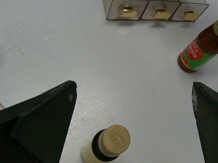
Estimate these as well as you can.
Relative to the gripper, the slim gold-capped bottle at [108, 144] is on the left.
